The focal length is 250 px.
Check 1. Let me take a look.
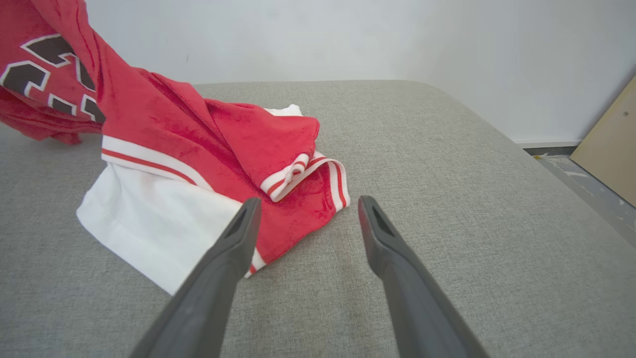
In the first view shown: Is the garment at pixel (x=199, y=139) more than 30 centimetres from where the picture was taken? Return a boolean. false
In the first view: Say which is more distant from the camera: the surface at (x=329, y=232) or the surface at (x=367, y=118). the surface at (x=367, y=118)
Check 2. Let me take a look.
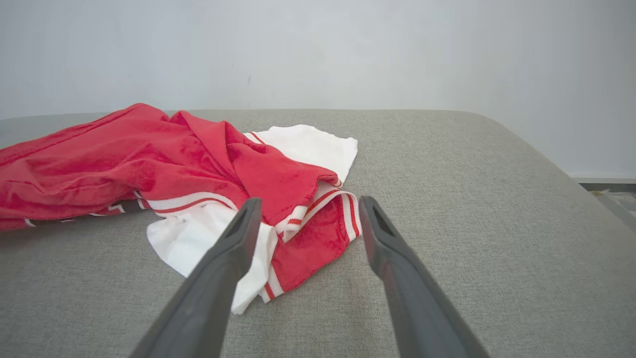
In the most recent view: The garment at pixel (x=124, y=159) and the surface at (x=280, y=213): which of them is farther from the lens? the garment at pixel (x=124, y=159)
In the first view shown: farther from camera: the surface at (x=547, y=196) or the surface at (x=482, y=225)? the surface at (x=547, y=196)
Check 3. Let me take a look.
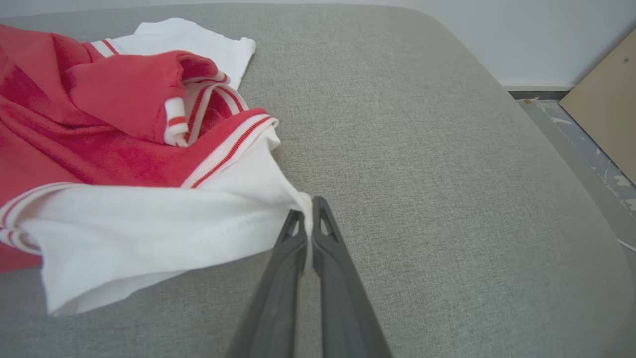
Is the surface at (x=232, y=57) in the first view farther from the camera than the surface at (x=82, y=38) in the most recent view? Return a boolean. true
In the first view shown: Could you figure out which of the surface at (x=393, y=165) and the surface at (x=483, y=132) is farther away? the surface at (x=483, y=132)
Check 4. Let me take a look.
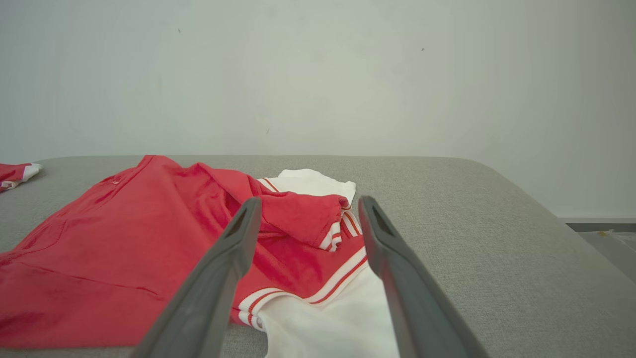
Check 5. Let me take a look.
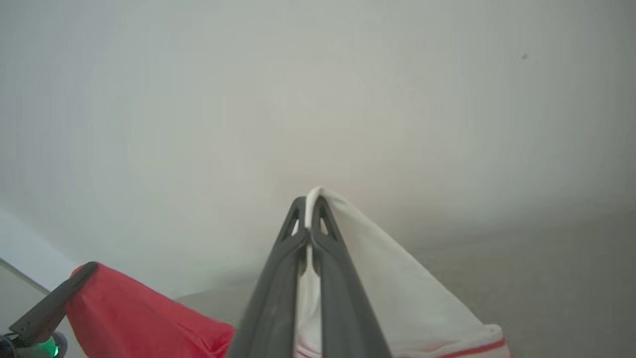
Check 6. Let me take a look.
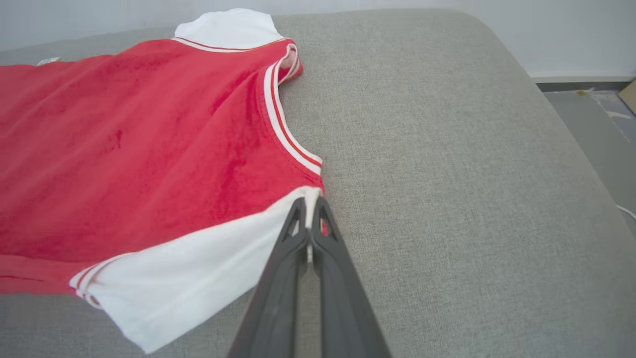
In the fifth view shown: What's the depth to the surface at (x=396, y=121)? 41.6 centimetres
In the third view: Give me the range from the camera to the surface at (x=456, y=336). 15.2 centimetres
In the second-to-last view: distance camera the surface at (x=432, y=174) 45.7 centimetres
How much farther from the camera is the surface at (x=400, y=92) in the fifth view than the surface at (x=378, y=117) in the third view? 16.9 centimetres
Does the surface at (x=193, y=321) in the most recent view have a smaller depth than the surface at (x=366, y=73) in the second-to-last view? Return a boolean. true
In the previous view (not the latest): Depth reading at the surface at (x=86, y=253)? 88.5 centimetres
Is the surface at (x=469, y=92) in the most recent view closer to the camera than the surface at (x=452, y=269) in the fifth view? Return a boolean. true
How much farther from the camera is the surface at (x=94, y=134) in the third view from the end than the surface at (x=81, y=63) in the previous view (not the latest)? 21.6 centimetres
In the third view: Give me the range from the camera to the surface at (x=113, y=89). 15.0 centimetres
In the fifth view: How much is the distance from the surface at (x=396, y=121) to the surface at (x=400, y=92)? 4.6 centimetres
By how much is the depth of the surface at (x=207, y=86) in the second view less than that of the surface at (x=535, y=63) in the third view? 13.8 centimetres
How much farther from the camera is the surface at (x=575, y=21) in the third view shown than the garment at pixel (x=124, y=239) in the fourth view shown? 36.4 centimetres
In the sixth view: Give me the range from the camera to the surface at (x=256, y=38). 30.5 centimetres
